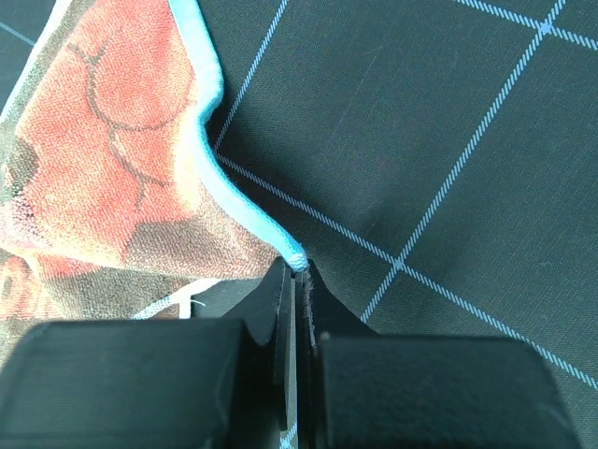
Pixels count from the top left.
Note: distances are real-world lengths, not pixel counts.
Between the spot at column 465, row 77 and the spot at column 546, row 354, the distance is 11.5 centimetres.
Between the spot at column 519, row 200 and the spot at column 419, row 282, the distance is 5.1 centimetres.
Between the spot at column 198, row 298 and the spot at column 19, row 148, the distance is 14.7 centimetres.
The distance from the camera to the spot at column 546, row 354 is 14.2 centimetres.
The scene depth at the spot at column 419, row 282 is 15.8 centimetres.
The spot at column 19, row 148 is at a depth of 22.2 centimetres.
